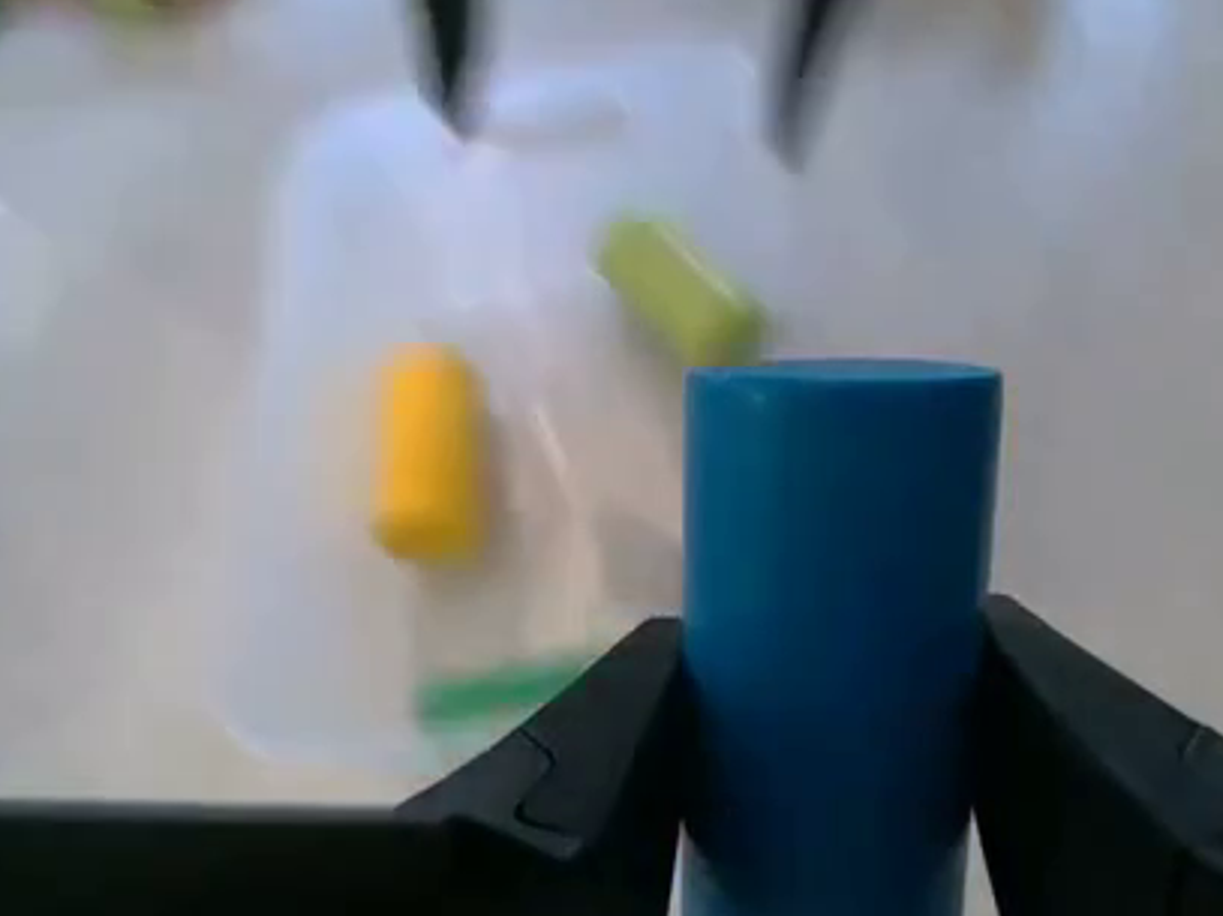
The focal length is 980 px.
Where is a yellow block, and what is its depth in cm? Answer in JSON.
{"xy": [425, 521], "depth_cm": 27.1}
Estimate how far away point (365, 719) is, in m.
0.28
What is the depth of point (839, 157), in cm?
36.1
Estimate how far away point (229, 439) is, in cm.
33.2
